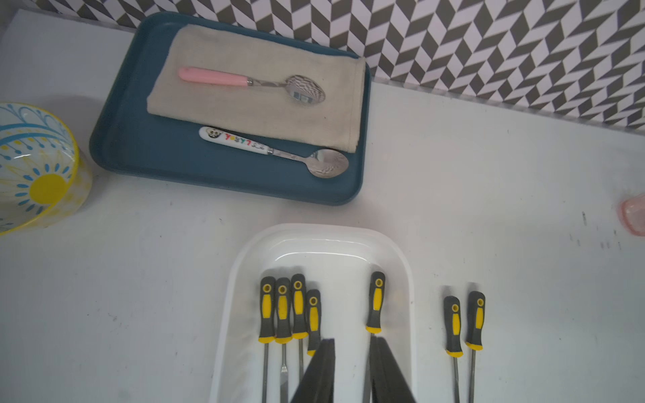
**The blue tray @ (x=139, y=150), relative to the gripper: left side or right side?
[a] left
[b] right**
a

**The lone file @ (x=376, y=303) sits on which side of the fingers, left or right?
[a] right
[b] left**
a

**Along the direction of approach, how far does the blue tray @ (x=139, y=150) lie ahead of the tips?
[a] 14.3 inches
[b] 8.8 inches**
b

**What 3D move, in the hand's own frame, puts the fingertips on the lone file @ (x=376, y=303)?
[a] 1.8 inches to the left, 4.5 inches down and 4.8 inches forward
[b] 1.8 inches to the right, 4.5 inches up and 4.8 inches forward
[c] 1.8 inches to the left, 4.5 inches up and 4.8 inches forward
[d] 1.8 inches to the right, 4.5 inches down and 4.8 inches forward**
d

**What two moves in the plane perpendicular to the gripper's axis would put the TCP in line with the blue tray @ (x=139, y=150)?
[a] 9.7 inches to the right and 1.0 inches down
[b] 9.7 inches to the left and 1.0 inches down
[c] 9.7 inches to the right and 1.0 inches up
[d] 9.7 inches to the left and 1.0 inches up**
d

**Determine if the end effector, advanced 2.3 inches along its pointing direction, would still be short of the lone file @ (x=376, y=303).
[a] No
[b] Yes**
b

